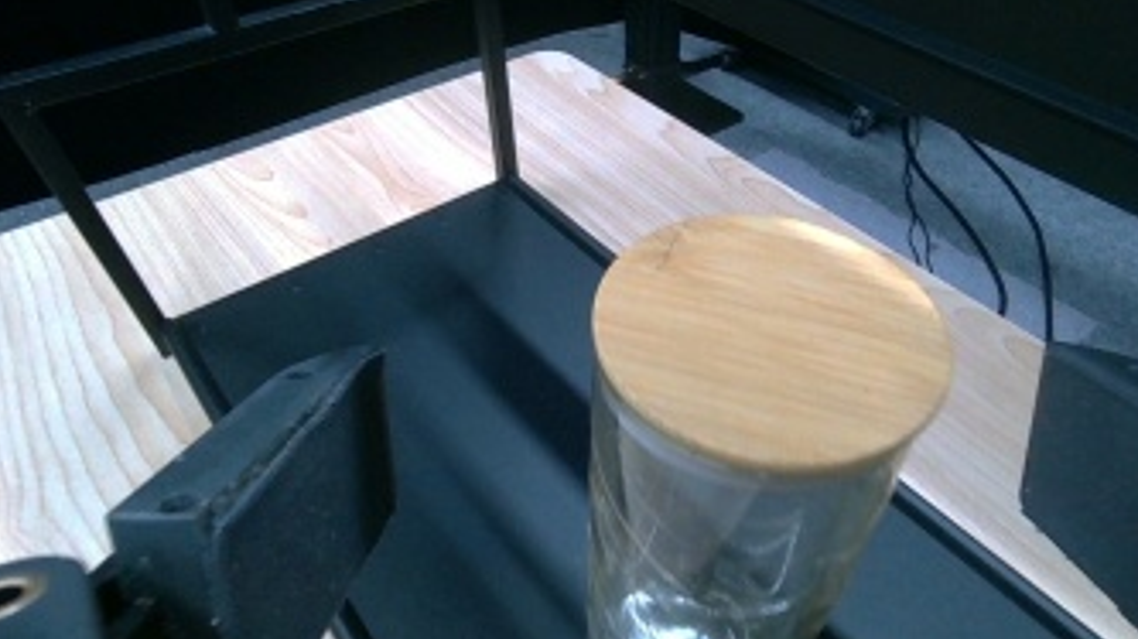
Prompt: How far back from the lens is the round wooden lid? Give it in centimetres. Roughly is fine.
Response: Roughly 13 centimeters from the viewpoint.

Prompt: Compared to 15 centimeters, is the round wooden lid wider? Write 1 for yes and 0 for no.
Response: 0

